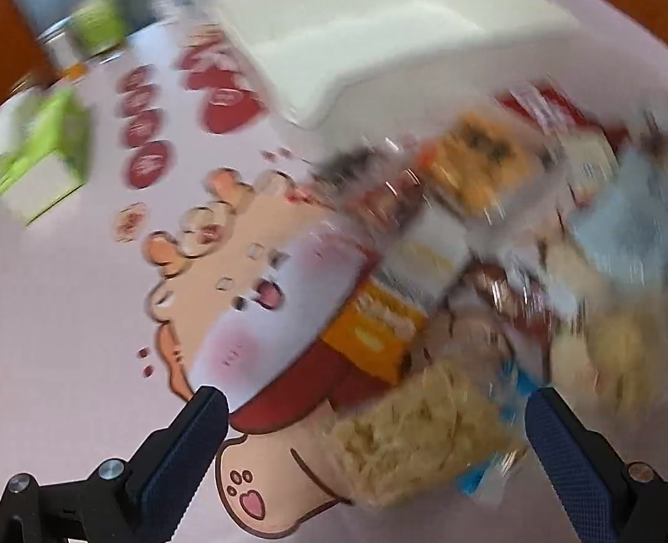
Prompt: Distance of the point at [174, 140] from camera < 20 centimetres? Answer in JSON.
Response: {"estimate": false}

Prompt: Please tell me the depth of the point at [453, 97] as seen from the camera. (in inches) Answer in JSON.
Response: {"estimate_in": 11.5}

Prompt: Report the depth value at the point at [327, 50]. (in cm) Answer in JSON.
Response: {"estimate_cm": 38.1}

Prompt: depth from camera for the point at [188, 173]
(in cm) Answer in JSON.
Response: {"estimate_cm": 31.4}

